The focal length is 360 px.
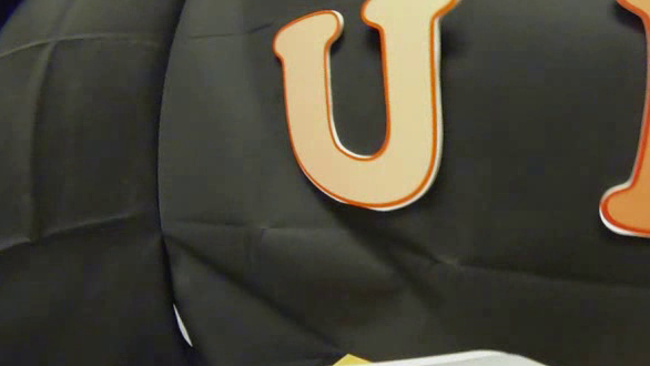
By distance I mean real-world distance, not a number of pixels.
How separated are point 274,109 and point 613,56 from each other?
474 millimetres

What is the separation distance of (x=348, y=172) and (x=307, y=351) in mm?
451

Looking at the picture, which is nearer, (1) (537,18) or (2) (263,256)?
(1) (537,18)

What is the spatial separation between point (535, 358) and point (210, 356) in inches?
30.09

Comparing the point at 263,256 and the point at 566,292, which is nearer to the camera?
the point at 566,292

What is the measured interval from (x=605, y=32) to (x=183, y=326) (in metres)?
1.010

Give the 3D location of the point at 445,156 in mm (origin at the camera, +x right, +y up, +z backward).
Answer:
(131, 34, -376)

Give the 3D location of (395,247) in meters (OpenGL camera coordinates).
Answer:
(0.093, -0.099, -0.463)

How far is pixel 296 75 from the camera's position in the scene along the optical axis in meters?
0.513

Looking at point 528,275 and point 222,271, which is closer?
point 528,275

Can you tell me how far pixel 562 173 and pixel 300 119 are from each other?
0.366 meters

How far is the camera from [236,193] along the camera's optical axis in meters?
0.630

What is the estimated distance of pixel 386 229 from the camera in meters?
0.461

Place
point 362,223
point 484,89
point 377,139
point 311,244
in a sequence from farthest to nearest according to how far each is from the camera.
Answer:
point 311,244, point 362,223, point 377,139, point 484,89

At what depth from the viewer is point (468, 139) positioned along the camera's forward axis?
35.3 cm

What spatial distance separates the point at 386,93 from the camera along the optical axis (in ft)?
1.341

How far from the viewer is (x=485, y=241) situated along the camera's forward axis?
366mm

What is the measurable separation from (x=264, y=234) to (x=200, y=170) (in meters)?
0.194

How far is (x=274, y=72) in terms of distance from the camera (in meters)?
0.550

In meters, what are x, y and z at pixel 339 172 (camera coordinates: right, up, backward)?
(0.020, 0.016, -0.481)

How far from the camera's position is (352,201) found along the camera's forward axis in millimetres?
477

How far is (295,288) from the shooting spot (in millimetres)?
618

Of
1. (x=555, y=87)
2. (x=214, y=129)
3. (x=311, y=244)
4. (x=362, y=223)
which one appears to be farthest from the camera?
(x=214, y=129)
